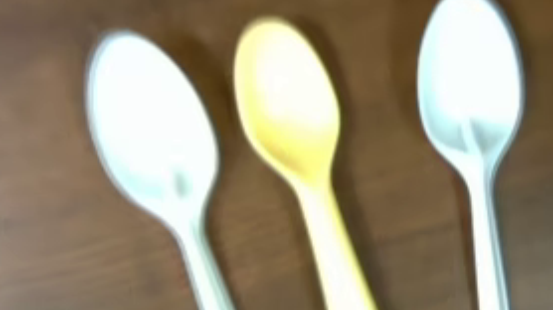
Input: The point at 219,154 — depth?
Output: about 0.237 m
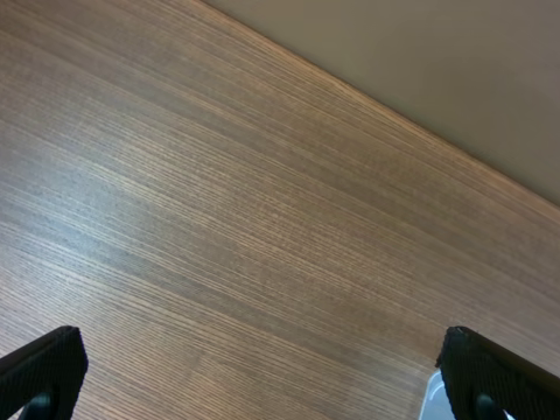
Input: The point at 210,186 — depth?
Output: about 0.328 m
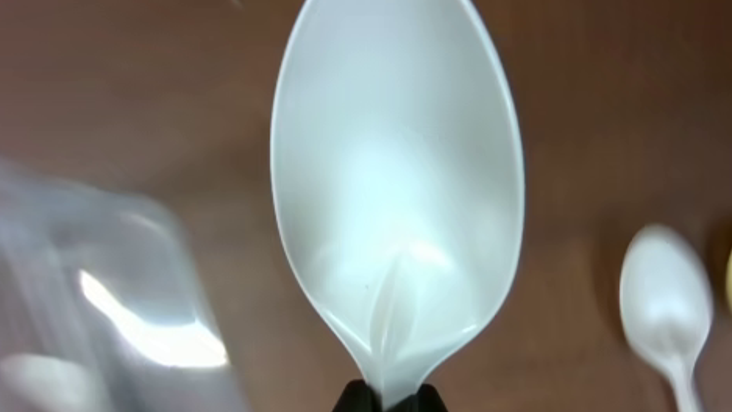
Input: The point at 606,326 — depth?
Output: about 0.231 m
